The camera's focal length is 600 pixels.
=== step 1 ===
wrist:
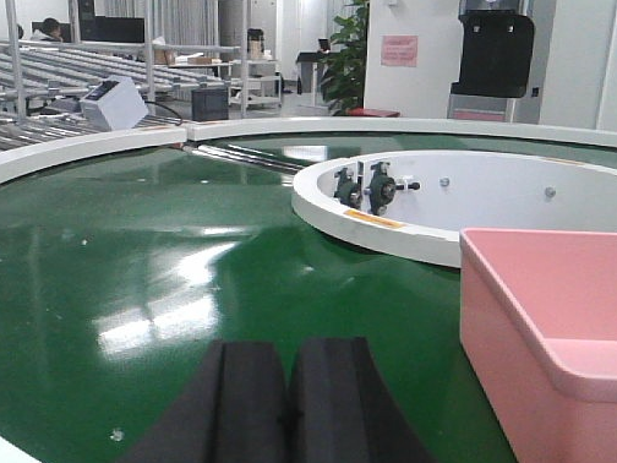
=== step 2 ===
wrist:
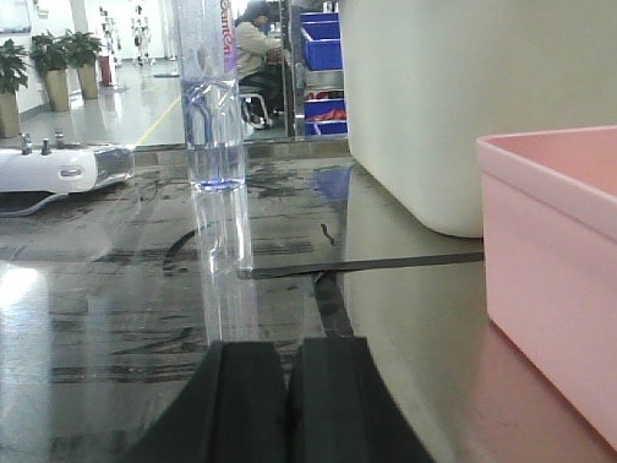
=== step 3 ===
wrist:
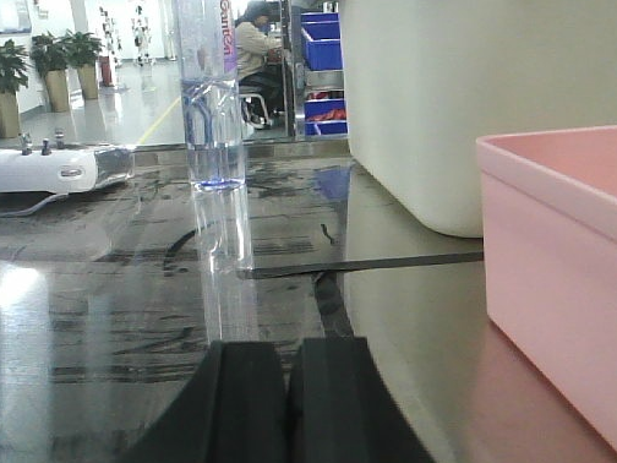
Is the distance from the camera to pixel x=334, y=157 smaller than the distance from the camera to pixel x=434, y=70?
no
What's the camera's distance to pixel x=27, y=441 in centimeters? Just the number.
24.8
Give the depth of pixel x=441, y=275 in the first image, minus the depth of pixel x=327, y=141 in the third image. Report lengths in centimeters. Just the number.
-11.4
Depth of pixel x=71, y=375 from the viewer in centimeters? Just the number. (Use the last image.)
29.6
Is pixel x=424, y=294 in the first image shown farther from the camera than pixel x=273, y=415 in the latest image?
yes
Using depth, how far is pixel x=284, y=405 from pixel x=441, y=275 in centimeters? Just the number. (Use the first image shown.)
59.1
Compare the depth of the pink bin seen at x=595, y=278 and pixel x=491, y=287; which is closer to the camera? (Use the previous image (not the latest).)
pink bin seen at x=595, y=278
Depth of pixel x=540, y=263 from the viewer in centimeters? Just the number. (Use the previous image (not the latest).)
27.6
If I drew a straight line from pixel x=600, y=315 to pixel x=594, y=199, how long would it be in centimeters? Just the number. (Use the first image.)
61.5
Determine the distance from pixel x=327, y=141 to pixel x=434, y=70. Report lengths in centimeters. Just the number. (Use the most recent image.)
37.7
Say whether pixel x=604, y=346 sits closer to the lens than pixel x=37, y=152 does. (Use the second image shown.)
yes
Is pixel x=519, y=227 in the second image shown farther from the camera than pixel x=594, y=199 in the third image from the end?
no
